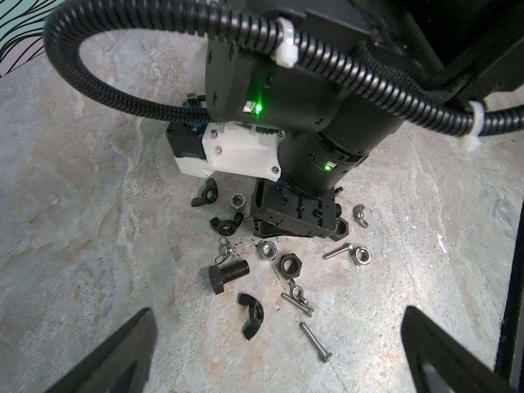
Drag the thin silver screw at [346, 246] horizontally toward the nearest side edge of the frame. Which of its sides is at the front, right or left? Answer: right
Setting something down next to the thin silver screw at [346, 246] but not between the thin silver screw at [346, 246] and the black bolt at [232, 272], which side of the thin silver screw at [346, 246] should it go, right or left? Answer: right
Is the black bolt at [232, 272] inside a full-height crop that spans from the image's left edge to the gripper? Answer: yes
